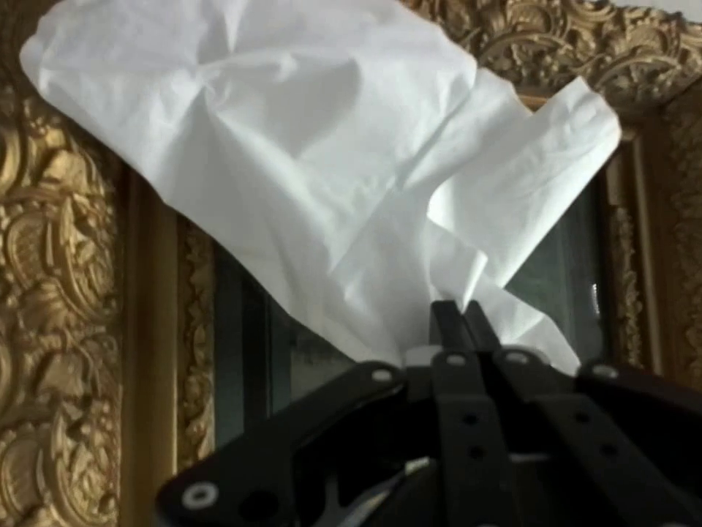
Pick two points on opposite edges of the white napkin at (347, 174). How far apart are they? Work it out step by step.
Physical span ≈ 14.5 cm
Endpoints: (81, 125), (561, 214)
Apparent span = √((561 - 81)² + (214 - 125)²) = 488 px
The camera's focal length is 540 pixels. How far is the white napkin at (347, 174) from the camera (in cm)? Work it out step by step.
Depth = focal length × physical span / apparent span = 540 × 14.5 / 488 = 16.0 cm
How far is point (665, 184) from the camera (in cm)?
24.1
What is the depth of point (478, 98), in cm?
16.8
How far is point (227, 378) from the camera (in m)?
0.20
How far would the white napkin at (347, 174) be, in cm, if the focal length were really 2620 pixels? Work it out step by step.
Depth = focal length × physical span / apparent span = 2620 × 14.5 / 488 = 77.8 cm
